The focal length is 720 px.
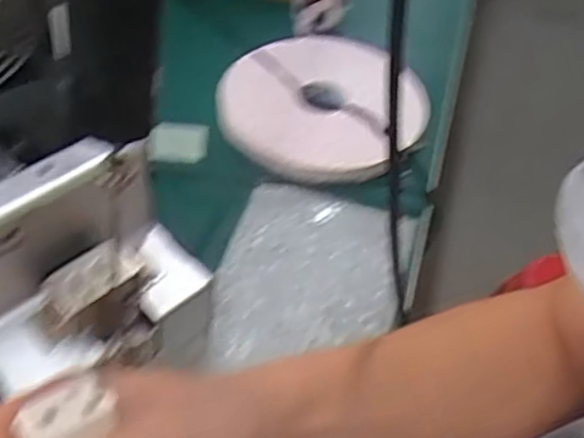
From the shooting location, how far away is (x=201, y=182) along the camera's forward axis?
55.9 cm

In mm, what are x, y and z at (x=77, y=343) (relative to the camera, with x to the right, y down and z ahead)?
(-110, 64, 367)

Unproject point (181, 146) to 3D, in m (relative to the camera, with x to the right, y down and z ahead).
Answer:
(-0.086, -0.057, 0.561)

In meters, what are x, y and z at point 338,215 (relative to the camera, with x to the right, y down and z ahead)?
(0.035, -0.002, 0.550)

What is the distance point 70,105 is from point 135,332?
0.471 feet

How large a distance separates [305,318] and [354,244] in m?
0.08

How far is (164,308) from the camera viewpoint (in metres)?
0.39

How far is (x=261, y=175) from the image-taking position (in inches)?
22.36

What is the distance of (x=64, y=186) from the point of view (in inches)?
13.90

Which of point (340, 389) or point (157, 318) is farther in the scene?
point (157, 318)

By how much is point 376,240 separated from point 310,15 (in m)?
0.28

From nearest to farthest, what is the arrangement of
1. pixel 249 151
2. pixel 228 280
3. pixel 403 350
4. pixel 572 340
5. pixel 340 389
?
pixel 340 389 < pixel 403 350 < pixel 572 340 < pixel 228 280 < pixel 249 151

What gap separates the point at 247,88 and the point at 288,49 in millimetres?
74

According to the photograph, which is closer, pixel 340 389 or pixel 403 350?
pixel 340 389

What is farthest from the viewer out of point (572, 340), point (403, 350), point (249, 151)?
point (249, 151)

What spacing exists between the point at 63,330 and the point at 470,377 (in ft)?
0.71

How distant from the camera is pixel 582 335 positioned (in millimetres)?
430

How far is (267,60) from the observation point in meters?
0.66

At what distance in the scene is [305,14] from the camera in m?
0.71

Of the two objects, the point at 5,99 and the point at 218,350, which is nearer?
the point at 5,99

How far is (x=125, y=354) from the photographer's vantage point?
0.38 metres

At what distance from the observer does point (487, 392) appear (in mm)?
393

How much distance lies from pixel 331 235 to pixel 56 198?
0.23m
